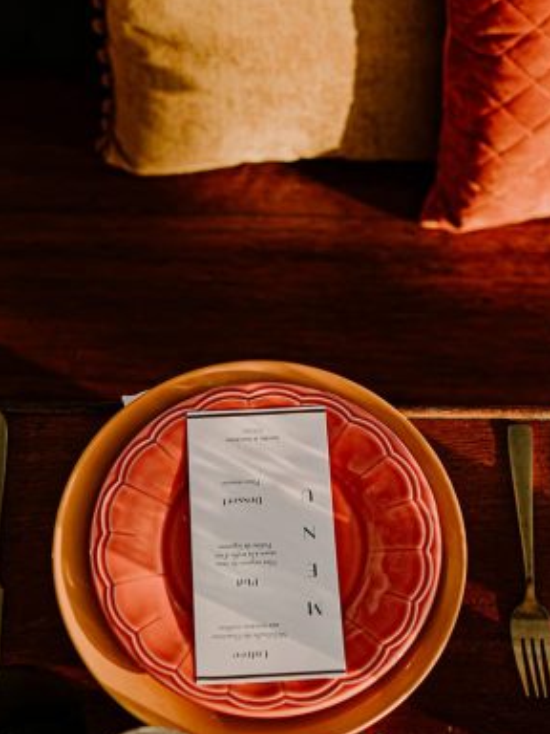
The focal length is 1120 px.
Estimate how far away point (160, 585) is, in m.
0.951
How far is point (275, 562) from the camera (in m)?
0.952
